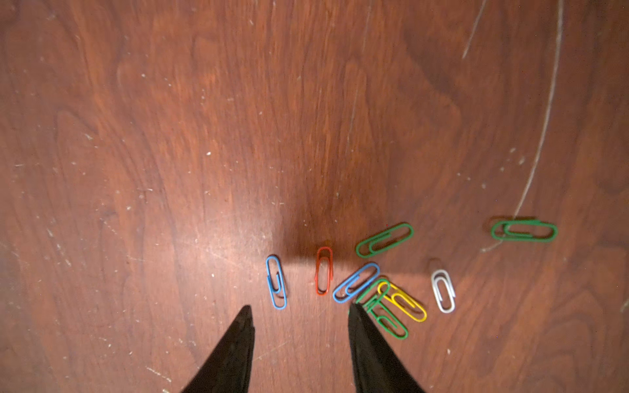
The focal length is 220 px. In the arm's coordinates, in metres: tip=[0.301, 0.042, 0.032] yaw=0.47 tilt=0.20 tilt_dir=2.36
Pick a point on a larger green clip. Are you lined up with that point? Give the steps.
Larger green clip: at (514, 236)
Going straight down, the gripper lands at: (308, 281)
Error right in the image ≈ 0.096 m
Error up in the image ≈ 0.030 m
Image right, in the arm's axes = (cos(yaw), sin(yaw)) = (cos(0.47), sin(0.47)) = (0.892, 0.453)
Image up, in the arm's axes = (-sin(yaw), cos(yaw)) = (-0.453, 0.892)
Move = error right × image right + error up × image up = 0.096 × (0.892, 0.453) + 0.030 × (-0.453, 0.892) = (0.072, 0.070) m
Goal = tip + move = (0.301, 0.042) + (0.072, 0.070) = (0.373, 0.112) m
Length of the move = √(0.072² + 0.070²) = 0.100 m
Lined up (within 0.02 m)? 0.100 ≥ 0.02, so no
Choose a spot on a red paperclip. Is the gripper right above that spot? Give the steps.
Red paperclip: at (322, 249)
Going straight down, the gripper lands at: (308, 281)
Error right in the image ≈ 0.007 m
Error up in the image ≈ 0.019 m
Image right, in the arm's axes = (cos(yaw), sin(yaw)) = (cos(0.47), sin(0.47)) = (0.892, 0.453)
Image up, in the arm's axes = (-sin(yaw), cos(yaw)) = (-0.453, 0.892)
Move = error right × image right + error up × image up = 0.007 × (0.892, 0.453) + 0.019 × (-0.453, 0.892) = (-0.002, 0.020) m
Goal = tip + move = (0.301, 0.042) + (-0.002, 0.020) = (0.299, 0.062) m
Length of the move = √((-0.002)² + 0.020²) = 0.02010 m
Lined up (within 0.02 m)? 0.02010 ≥ 0.02, so no
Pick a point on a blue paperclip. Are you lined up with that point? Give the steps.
Blue paperclip: at (350, 292)
Going straight down, the gripper lands at: (308, 281)
Error right in the image ≈ 0.023 m
Error up in the image ≈ -0.004 m
Image right, in the arm's axes = (cos(yaw), sin(yaw)) = (cos(0.47), sin(0.47)) = (0.892, 0.453)
Image up, in the arm's axes = (-sin(yaw), cos(yaw)) = (-0.453, 0.892)
Move = error right × image right + error up × image up = 0.023 × (0.892, 0.453) + (-0.004) × (-0.453, 0.892) = (0.022, 0.007) m
Goal = tip + move = (0.301, 0.042) + (0.022, 0.007) = (0.323, 0.049) m
Length of the move = √(0.022² + 0.007²) = 0.023 m
Lined up (within 0.02 m)? 0.023 ≥ 0.02, so no
